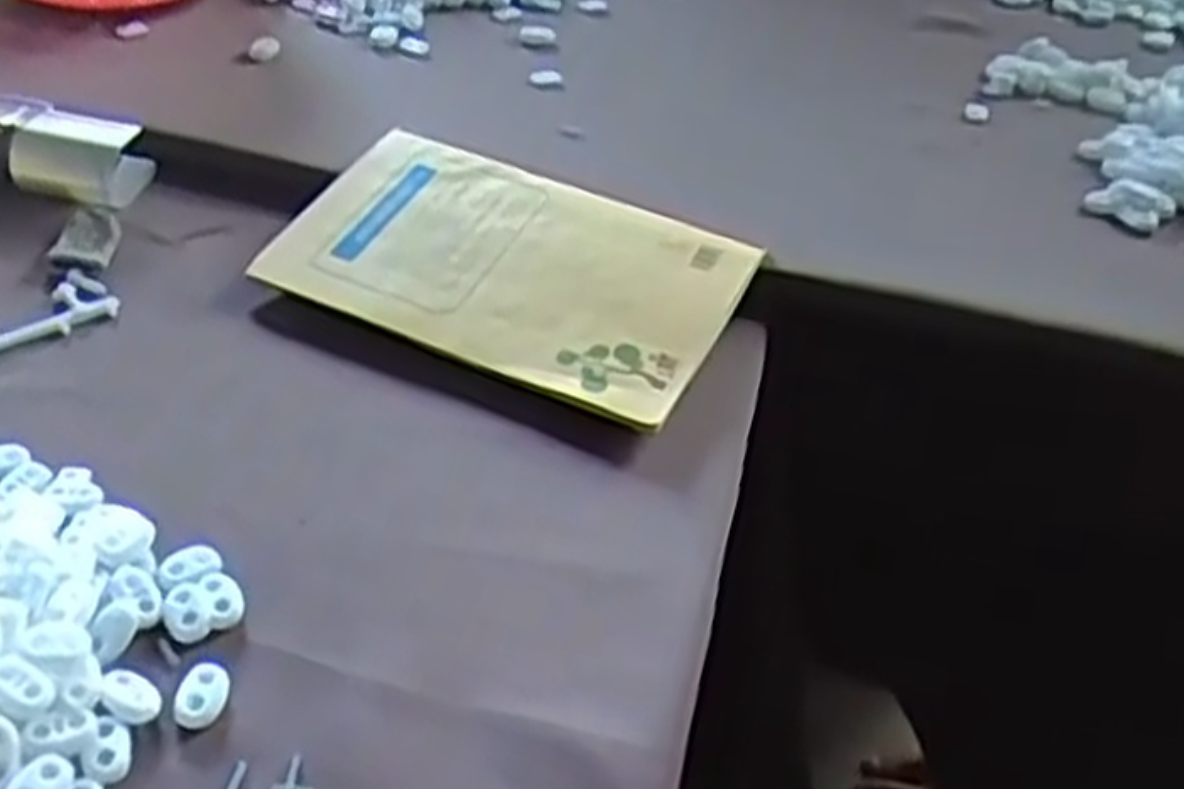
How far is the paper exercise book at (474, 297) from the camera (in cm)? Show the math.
Edge pixels: (313, 200), (714, 347)
True size: about 20.0 cm
Size in the image = sqrt((714 - 313)^2 + (347 - 200)^2) = 427 px
Focal length: about 1300 px
Distance = focal length * true size / size in the image = 1300 * 20.0 / 427 = 60.9 cm
